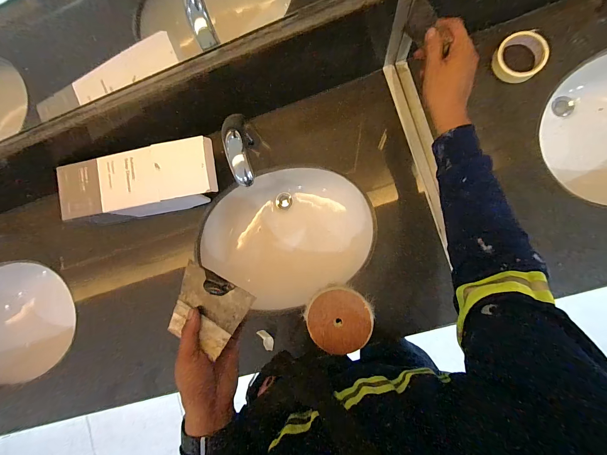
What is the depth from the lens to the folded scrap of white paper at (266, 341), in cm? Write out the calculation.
Edges: (260, 329), (272, 351)
True size across the view ≈ 5.6 cm
Apparent size = sqrt((272 - 260)^2 + (351 - 329)^2) = 25 px
Focal length ≈ 270 px
Depth = focal length * true size / apparent size = 270 * 5.6 / 25 = 60.5 cm
